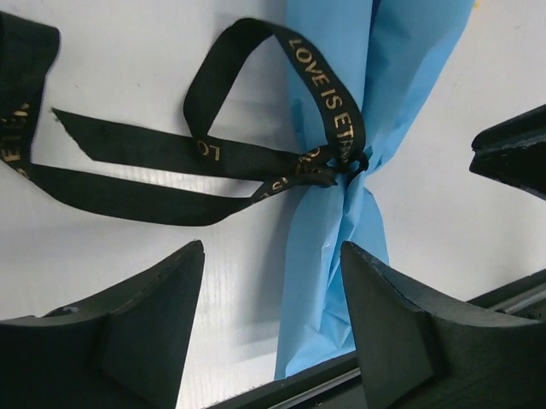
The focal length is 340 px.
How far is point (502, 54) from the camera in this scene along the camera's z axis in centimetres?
42.0

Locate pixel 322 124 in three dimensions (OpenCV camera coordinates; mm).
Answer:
(31, -57, 223)

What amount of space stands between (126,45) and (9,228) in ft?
0.40

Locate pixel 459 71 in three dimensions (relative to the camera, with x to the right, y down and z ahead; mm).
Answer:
(208, -156, 373)

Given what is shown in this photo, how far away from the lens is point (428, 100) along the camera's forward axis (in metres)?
0.35

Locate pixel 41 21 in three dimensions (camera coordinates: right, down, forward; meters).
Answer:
(-0.125, -0.101, 0.177)

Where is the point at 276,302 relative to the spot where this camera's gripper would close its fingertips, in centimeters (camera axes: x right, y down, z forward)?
(0.3, 5.7, 11.9)

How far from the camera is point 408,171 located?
341 millimetres

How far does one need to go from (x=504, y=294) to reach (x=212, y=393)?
1.429ft

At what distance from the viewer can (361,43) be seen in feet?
0.71

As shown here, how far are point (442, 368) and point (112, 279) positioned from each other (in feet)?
0.64

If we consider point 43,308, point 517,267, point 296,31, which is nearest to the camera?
point 43,308

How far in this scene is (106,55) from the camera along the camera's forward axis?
19.4 centimetres

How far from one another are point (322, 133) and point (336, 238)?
0.235ft

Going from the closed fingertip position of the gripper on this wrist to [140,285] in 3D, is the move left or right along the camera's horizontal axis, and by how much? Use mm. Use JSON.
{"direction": "left", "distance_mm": 36}

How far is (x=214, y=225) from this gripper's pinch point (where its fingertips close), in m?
0.10

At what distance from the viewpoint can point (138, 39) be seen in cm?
20.2

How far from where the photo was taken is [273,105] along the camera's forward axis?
0.829 feet

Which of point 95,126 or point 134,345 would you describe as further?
point 95,126

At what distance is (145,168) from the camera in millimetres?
209

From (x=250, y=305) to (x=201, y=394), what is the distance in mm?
72

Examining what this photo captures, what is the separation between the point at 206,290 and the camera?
0.777 ft

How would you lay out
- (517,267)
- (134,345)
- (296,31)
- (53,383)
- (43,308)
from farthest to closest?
(517,267) → (296,31) → (43,308) → (134,345) → (53,383)

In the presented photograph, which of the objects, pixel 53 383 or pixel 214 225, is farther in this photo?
pixel 214 225

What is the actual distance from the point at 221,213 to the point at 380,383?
0.16 metres

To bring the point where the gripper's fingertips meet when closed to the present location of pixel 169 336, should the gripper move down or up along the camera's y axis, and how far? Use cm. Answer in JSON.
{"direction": "down", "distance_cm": 2.2}

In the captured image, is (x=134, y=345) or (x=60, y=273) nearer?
(x=134, y=345)
